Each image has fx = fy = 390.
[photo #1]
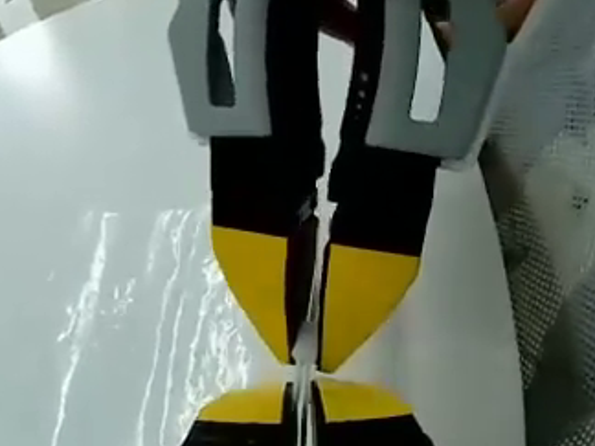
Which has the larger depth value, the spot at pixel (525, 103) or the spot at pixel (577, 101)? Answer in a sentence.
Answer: Comparing how far the spot at pixel (525, 103) and the spot at pixel (577, 101) are from the camera, the farther is the spot at pixel (525, 103).
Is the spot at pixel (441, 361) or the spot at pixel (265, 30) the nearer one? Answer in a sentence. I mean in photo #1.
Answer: Comparing the spot at pixel (441, 361) with the spot at pixel (265, 30), the nearer to the camera is the spot at pixel (265, 30).
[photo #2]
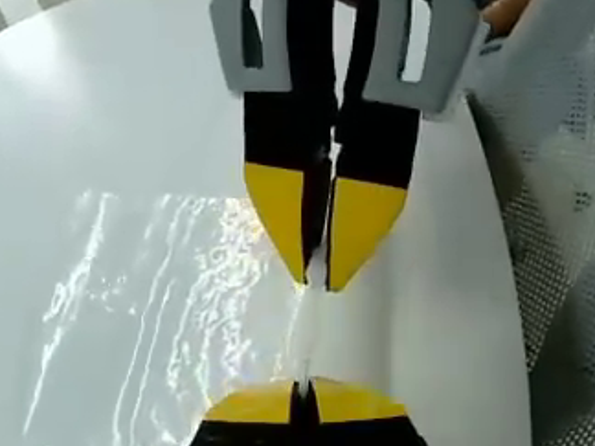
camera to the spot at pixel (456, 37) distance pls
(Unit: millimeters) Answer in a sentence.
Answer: The scene depth at the spot at pixel (456, 37) is 85 mm.
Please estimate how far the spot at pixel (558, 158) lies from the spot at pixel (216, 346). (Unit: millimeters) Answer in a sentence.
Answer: From the spot at pixel (558, 158) to the spot at pixel (216, 346) it is 201 mm.
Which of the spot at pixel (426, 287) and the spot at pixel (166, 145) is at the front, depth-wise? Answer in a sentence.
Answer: Comparing how far the spot at pixel (426, 287) and the spot at pixel (166, 145) are from the camera, the nearer is the spot at pixel (426, 287).
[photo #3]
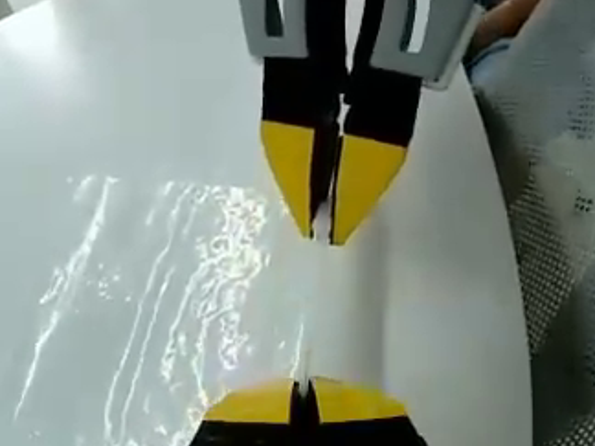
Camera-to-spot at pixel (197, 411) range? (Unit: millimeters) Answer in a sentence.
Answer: Looking through the camera, the spot at pixel (197, 411) is about 154 mm away.
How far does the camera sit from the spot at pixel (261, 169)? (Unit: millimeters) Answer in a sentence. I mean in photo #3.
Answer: The distance from the camera to the spot at pixel (261, 169) comes out to 232 mm.
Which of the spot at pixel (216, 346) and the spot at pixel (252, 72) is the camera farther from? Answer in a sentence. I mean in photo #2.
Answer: Looking at the spot at pixel (216, 346) and the spot at pixel (252, 72), the one further back is the spot at pixel (216, 346).
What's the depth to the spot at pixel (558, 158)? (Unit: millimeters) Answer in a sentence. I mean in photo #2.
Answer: The range from the camera to the spot at pixel (558, 158) is 173 mm.
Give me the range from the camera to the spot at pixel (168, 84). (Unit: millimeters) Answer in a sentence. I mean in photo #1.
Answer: The depth of the spot at pixel (168, 84) is 339 mm.
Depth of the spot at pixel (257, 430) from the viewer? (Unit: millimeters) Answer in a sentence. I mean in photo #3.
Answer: Relative to the camera, the spot at pixel (257, 430) sits at a depth of 85 mm.
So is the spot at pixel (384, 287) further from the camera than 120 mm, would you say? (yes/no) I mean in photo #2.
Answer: Yes.
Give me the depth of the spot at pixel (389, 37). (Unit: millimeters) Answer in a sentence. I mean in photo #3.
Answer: The distance between the lens and the spot at pixel (389, 37) is 107 mm.
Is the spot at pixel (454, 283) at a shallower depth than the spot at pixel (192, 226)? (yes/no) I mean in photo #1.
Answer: Yes.
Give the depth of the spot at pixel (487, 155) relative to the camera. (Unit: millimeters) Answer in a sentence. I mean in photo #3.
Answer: The distance from the camera to the spot at pixel (487, 155) comes out to 213 mm.
